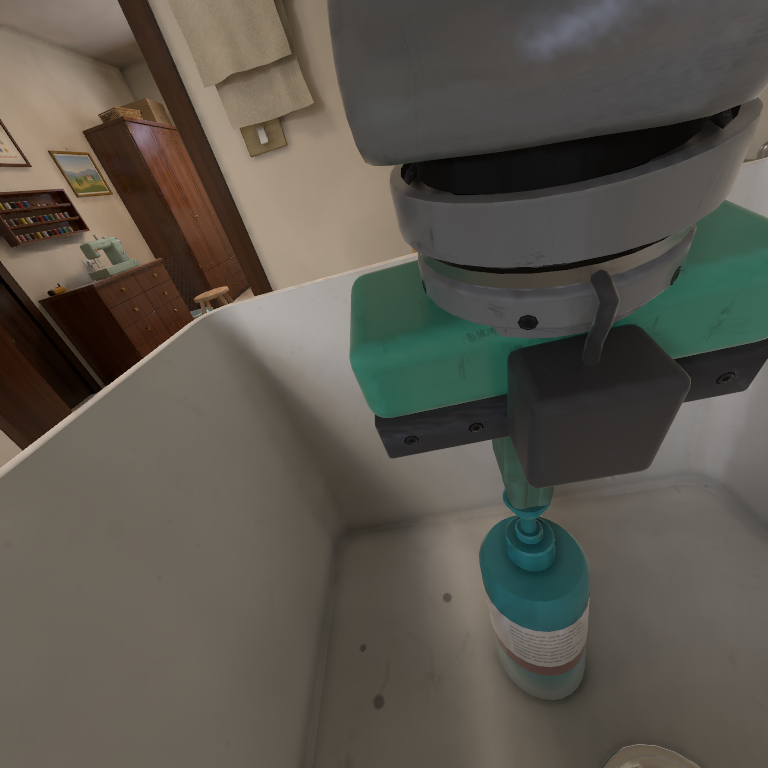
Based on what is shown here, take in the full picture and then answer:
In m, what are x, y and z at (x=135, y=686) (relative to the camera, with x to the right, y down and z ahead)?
(-0.125, 0.152, 0.177)

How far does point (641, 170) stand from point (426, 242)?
3.7 cm

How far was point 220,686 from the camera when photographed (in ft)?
0.739

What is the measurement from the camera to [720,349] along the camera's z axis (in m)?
0.096

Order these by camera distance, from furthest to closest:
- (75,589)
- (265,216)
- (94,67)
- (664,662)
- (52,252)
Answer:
(94,67), (52,252), (265,216), (664,662), (75,589)

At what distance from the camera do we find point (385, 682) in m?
0.312

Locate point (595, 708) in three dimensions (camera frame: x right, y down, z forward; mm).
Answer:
(159, 243, 265)

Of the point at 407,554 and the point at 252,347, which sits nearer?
the point at 252,347

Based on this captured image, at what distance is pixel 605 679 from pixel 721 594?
12.9 centimetres

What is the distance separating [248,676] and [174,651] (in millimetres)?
76

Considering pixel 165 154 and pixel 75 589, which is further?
pixel 165 154

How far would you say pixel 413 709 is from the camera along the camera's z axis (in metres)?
0.291

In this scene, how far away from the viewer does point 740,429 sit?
1.118 feet

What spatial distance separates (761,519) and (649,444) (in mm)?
405

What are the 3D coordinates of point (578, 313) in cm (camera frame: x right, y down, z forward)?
(4.0, -1.4, 7.2)

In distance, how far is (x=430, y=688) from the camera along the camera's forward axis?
0.984 feet

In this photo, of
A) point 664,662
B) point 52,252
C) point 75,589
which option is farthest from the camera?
point 52,252

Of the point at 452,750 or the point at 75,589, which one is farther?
the point at 452,750

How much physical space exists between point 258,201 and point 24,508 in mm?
1185

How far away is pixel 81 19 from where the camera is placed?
10.110ft

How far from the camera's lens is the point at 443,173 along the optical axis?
6.9 centimetres

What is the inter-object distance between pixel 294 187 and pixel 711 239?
1.224 m

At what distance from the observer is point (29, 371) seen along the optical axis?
1.799m
